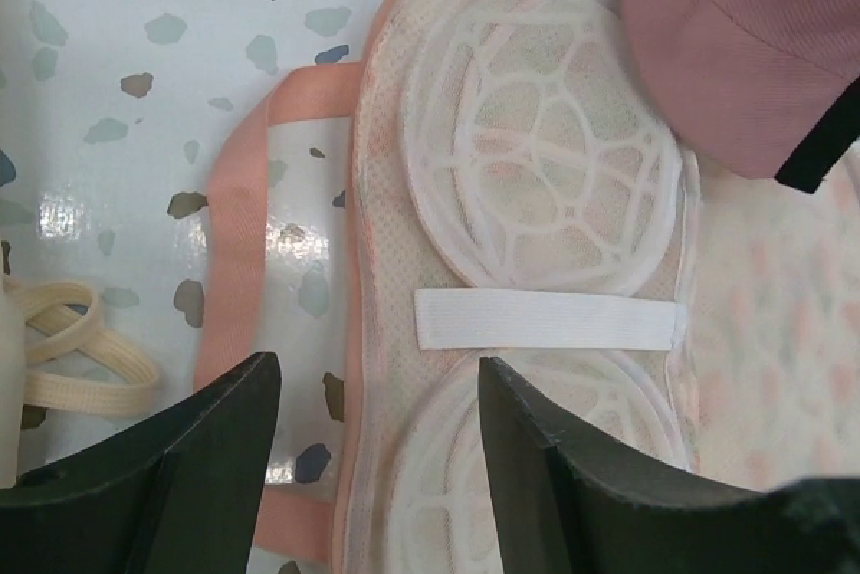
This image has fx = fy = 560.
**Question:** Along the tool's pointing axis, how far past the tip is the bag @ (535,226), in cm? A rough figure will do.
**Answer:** 10 centimetres

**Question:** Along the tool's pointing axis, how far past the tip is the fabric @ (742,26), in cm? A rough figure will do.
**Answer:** 15 centimetres

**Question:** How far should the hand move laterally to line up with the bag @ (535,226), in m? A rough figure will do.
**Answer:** 0.07 metres right

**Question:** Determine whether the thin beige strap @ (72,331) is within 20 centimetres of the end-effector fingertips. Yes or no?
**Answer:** yes

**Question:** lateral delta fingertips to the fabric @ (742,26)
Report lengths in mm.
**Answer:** 148 millimetres right

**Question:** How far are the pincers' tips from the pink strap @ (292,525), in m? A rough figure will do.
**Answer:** 0.09 metres

